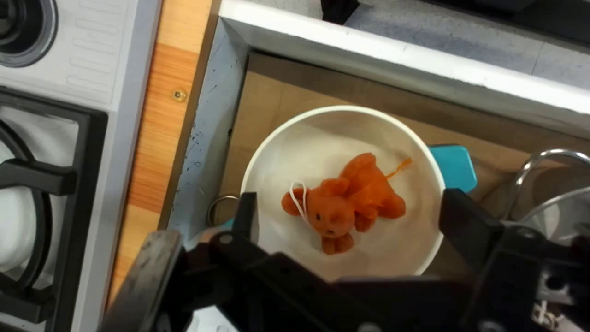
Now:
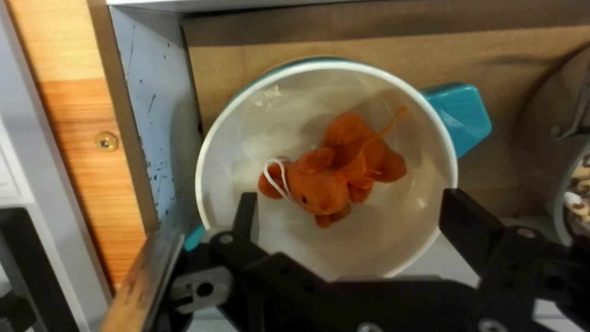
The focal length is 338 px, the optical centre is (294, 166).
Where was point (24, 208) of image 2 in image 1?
[107, 114]
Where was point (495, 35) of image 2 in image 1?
[467, 138]
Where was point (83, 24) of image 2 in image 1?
[202, 19]
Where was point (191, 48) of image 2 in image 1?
[249, 71]
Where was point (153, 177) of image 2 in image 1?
[192, 136]
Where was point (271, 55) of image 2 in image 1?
[304, 96]
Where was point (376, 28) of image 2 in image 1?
[384, 104]
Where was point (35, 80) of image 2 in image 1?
[155, 38]
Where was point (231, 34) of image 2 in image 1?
[281, 72]
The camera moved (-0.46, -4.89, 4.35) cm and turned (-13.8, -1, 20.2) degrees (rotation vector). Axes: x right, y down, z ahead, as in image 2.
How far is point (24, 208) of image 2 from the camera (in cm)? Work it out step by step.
Same point in image 1: (107, 114)
Lens distortion: small
Without the rotation = (107, 114) rotated by (13.8, 1, -20.2) degrees = (86, 100)
Shift in y = 100 - 208 = -108 px
Pixels from centre = 100 - 166 = -66 px
Depth = (focal length · move down - pixels from centre · move ahead) / shift = (338 · (-4.89) - (-66) · 4.35) / (-108) = (-1652.82 - (-287.1)) / (-108) = -1365.72 / (-108) = 12.6 cm
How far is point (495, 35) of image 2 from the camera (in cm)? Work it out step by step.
Same point in image 1: (467, 138)
Lens distortion: small
Without the rotation = (467, 138) rotated by (13.8, 1, -20.2) degrees = (451, -12)
Shift in y = -12 - 35 = -47 px
Pixels from centre = -12 - 166 = -178 px
Depth = (focal length · move down - pixels from centre · move ahead) / shift = (338 · (-4.89) - (-178) · 4.35) / (-47) = (-1652.82 - (-774.3)) / (-47) = -878.52 / (-47) = 18.7 cm
